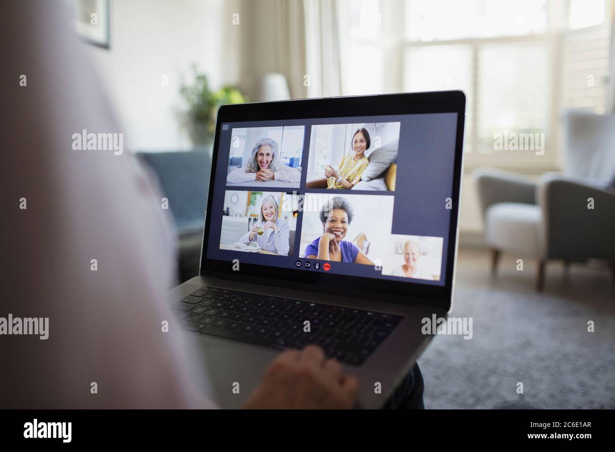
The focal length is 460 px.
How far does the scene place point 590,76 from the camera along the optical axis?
3.46 metres

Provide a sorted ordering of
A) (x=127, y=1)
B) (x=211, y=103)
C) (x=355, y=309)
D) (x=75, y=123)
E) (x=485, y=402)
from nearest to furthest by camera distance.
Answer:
(x=75, y=123), (x=355, y=309), (x=485, y=402), (x=127, y=1), (x=211, y=103)

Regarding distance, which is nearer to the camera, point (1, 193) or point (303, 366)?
point (1, 193)

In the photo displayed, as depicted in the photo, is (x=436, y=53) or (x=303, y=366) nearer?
(x=303, y=366)

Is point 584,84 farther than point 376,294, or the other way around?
point 584,84

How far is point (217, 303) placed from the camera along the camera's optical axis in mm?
670

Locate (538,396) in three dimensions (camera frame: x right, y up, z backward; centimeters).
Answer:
(78, -57, -155)

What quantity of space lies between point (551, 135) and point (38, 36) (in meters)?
4.10

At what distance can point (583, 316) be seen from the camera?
7.63 ft

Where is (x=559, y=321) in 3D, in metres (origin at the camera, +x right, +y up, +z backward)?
(1.24, -0.47, -2.27)

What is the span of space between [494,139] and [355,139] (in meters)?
3.55

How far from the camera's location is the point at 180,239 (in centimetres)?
209

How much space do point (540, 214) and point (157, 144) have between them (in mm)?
2299

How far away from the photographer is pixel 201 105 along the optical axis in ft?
9.84

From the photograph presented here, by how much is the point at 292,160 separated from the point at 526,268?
315 cm

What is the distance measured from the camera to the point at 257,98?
3.07 meters

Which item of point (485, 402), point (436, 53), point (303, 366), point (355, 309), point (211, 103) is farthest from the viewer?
point (436, 53)

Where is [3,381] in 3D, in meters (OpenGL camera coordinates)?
(-0.19, -0.10, -0.28)

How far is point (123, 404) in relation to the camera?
26cm

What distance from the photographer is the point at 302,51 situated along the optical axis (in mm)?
3143

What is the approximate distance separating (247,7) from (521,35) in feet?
7.14

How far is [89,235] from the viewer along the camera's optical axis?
25 centimetres
